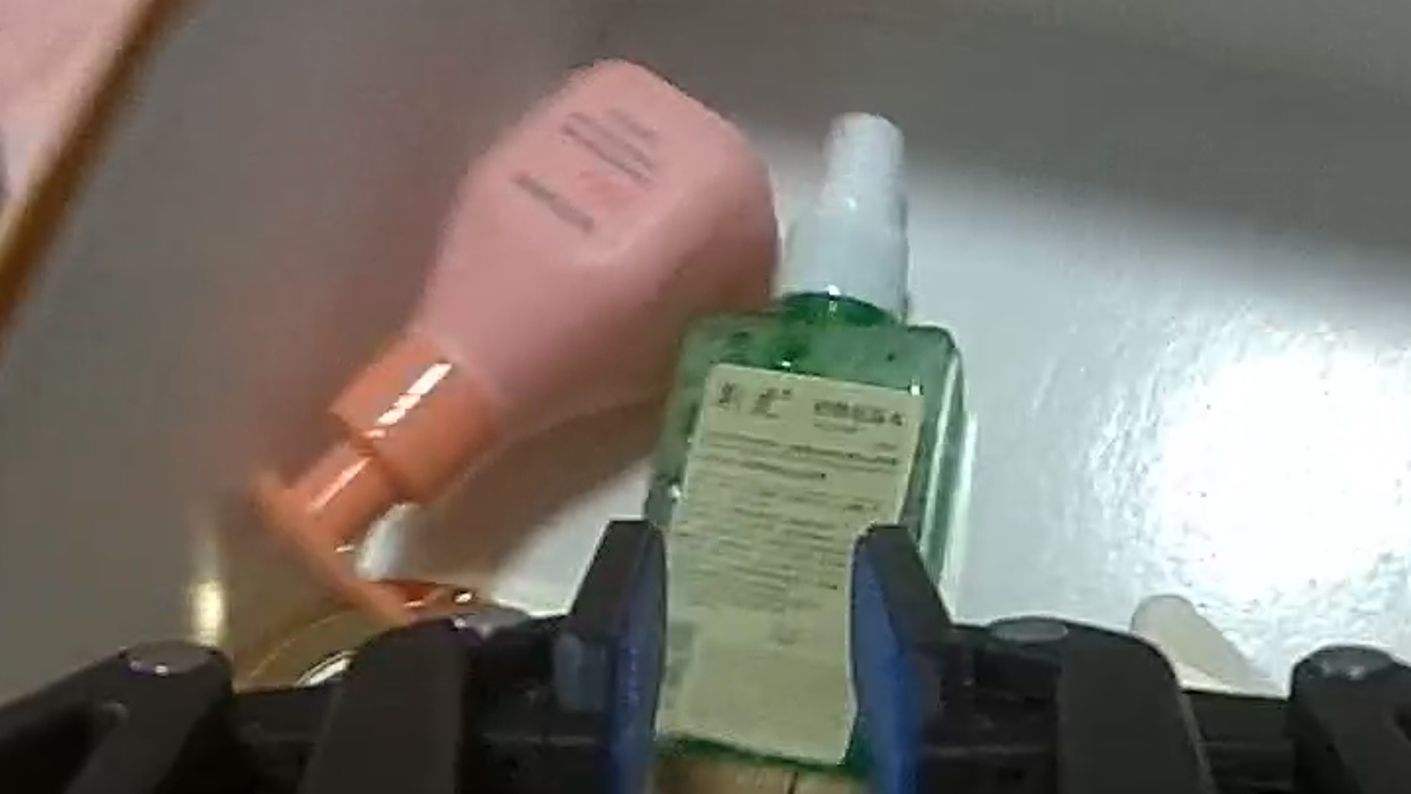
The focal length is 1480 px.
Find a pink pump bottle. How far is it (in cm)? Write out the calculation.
Pixel: (612, 221)
Edge pixels: (281, 535), (732, 126)
Span in pixels = √((732 − 281)² + (535 − 126)²) = 609 px
Real span ≈ 10.2 cm
Depth = focal length × real span ÷ span in pixels = 1480 × 10.2 ÷ 609 = 24.8 cm
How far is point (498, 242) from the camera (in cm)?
24.4
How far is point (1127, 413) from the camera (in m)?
0.247
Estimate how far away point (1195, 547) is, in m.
0.234
